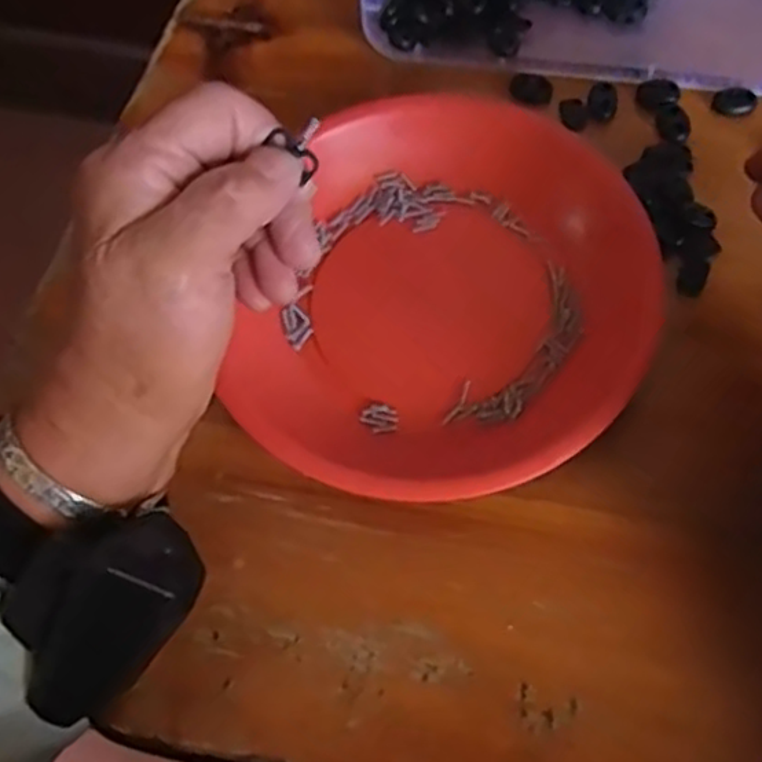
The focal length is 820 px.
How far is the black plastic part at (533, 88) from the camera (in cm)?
42.8
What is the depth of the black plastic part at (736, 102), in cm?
42.2
